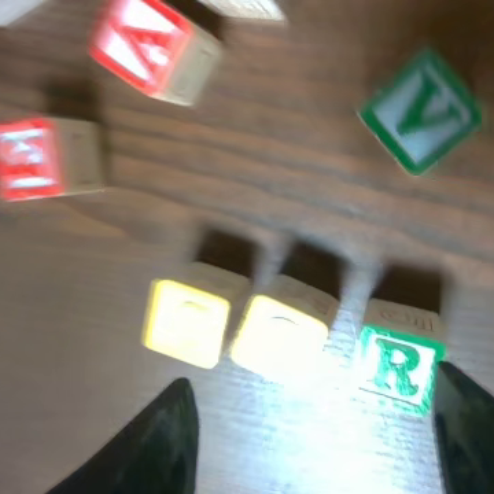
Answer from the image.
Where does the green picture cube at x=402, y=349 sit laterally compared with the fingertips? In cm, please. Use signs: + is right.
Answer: 3.5
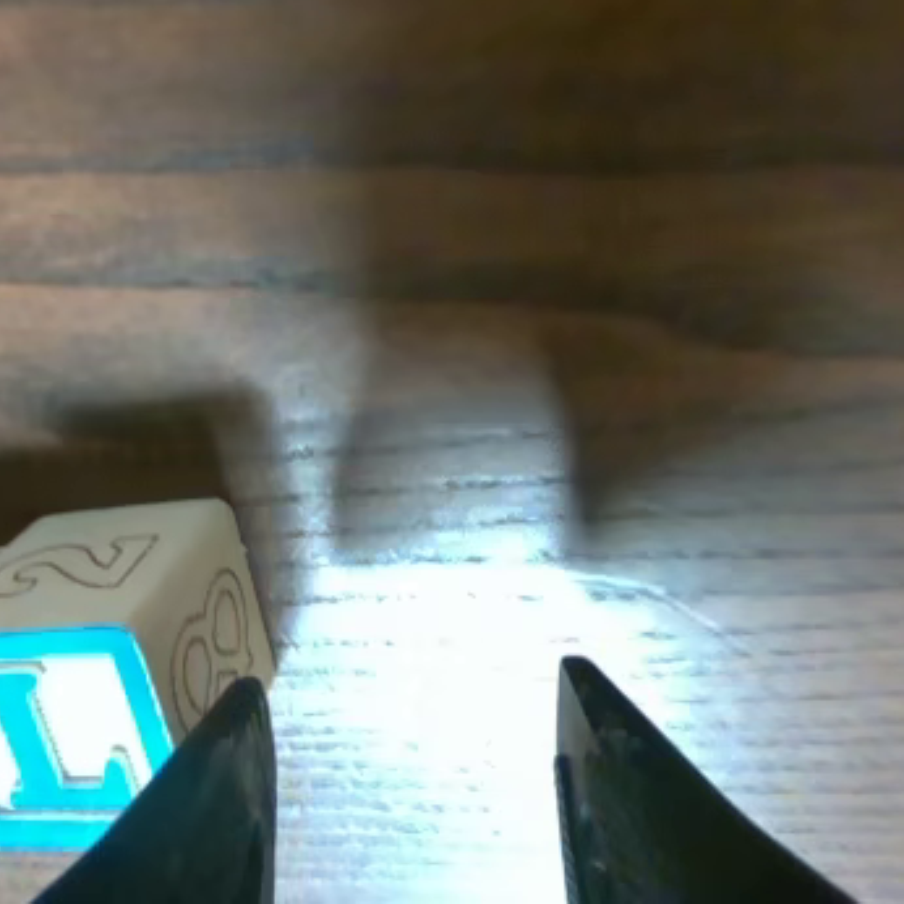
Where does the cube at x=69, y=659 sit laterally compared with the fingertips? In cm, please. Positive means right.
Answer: -3.4
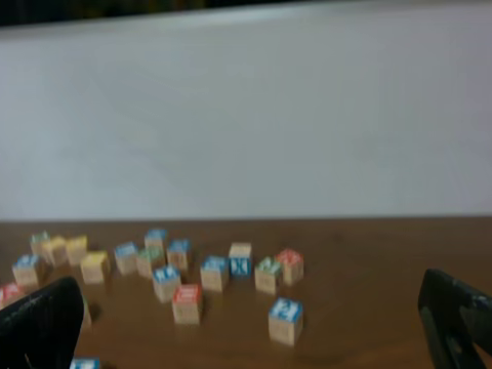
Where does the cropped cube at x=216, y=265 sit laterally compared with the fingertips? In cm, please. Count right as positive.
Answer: -3.8
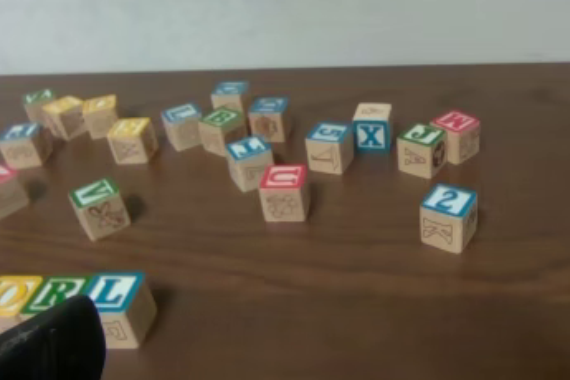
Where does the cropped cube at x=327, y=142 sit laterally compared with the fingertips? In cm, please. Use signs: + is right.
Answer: -3.1
